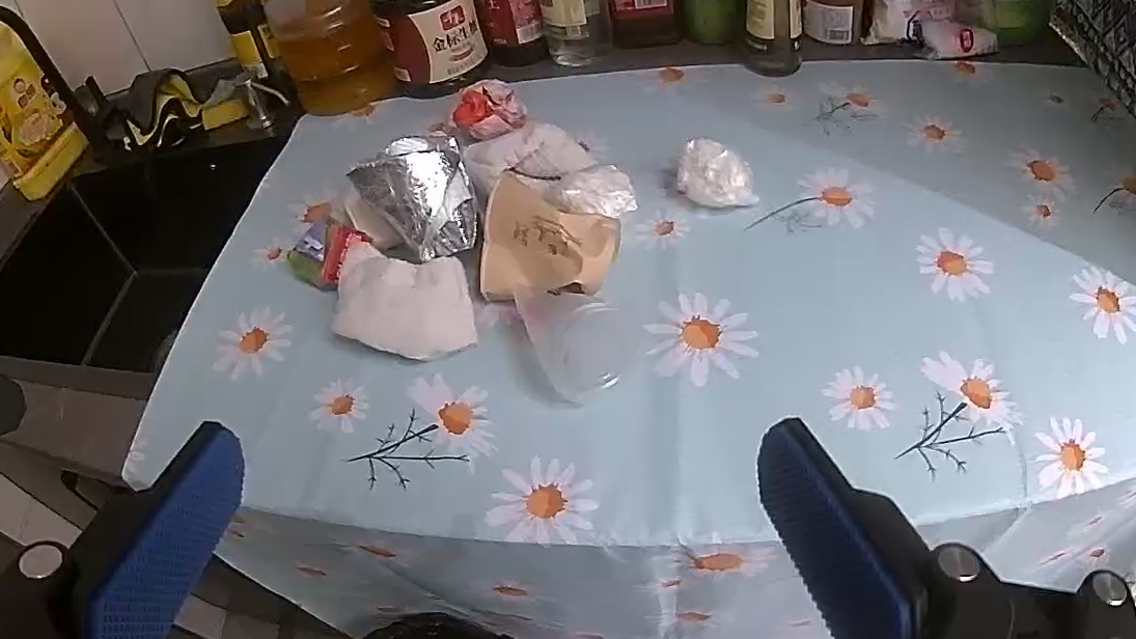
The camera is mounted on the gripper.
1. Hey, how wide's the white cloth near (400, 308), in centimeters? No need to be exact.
around 6 cm
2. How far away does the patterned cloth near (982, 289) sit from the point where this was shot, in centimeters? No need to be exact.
around 32 cm
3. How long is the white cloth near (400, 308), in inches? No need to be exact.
around 3 in
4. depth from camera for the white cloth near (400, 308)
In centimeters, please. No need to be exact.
around 37 cm
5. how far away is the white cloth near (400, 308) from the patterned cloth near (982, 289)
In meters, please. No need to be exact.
around 0.37 m
